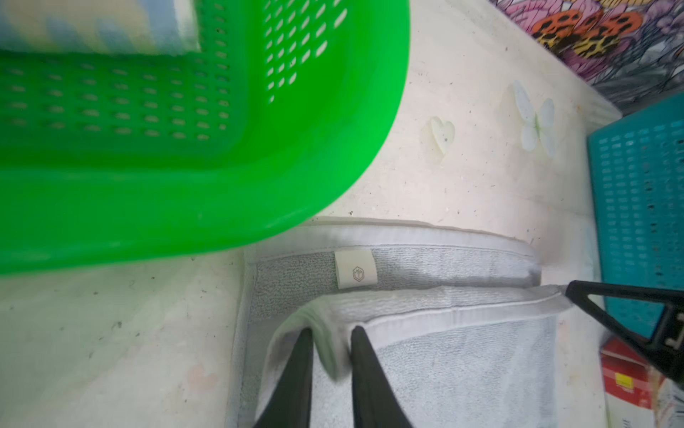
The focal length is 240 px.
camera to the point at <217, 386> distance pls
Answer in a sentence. I'd say 13.3cm.
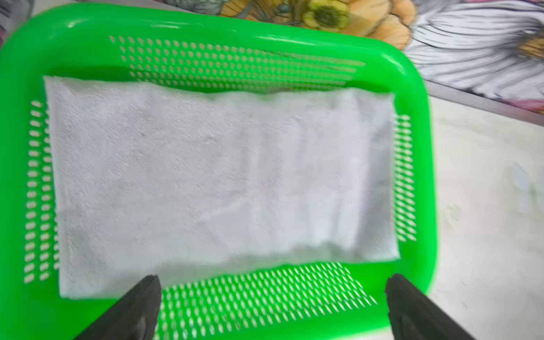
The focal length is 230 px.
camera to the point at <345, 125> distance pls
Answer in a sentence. I'd say 26.6cm.
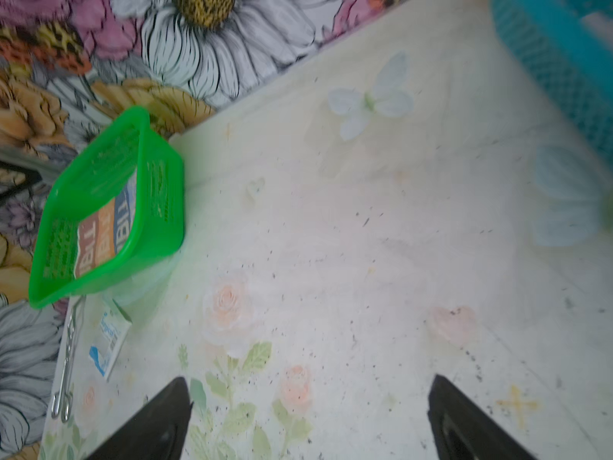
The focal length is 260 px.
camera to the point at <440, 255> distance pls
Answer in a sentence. I'd say 24.0cm.
